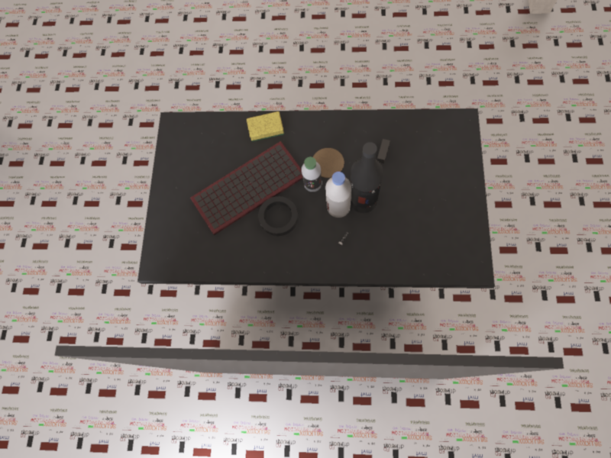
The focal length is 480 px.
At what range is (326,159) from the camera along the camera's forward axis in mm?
1365

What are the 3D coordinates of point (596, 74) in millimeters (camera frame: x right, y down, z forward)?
(1365, -726, 2275)

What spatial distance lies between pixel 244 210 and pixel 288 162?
181mm

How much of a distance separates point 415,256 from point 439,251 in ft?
0.214

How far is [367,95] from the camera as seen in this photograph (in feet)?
7.615

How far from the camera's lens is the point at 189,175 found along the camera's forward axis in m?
1.382

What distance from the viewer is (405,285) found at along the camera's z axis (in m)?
1.244

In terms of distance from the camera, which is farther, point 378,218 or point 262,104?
point 262,104

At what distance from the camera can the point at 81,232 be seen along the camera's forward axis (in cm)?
219.8

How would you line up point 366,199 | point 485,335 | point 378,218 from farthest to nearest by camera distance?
point 485,335
point 378,218
point 366,199

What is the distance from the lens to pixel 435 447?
1826 mm

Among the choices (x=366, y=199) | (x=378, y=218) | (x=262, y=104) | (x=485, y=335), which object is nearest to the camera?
(x=366, y=199)

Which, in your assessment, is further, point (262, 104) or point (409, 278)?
point (262, 104)

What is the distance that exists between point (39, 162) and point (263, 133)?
1501mm

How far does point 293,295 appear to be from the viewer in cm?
204.3

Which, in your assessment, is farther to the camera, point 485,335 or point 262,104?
point 262,104

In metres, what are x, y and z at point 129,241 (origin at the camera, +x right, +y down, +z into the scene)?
(-0.788, 0.056, 2.169)

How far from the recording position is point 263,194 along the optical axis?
1.330 m

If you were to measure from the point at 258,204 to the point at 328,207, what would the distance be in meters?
0.192

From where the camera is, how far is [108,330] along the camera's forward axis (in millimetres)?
2049

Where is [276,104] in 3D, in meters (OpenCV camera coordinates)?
(-0.142, -0.603, 2.340)

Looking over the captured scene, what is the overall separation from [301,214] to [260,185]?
0.140 m

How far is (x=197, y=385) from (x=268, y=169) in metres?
1.052
